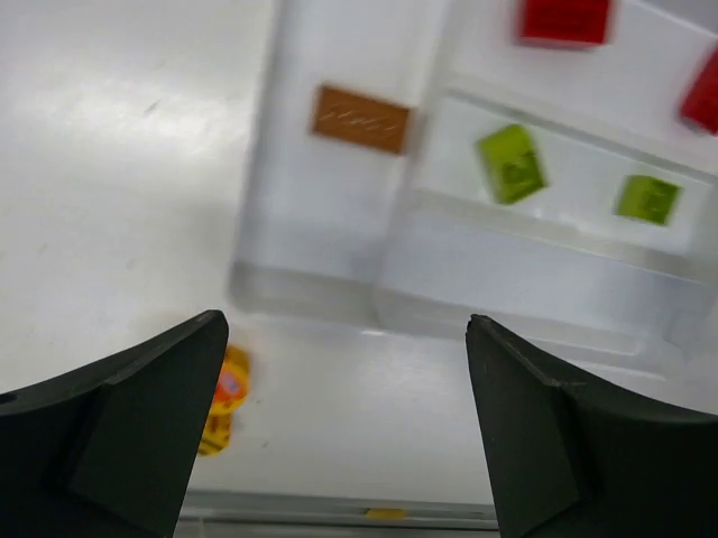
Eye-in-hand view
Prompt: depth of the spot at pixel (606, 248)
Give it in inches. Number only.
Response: 14

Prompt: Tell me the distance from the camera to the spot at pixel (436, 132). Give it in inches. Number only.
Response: 12

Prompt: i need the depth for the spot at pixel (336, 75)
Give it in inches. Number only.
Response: 11

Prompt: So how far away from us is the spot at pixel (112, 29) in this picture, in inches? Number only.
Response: 10

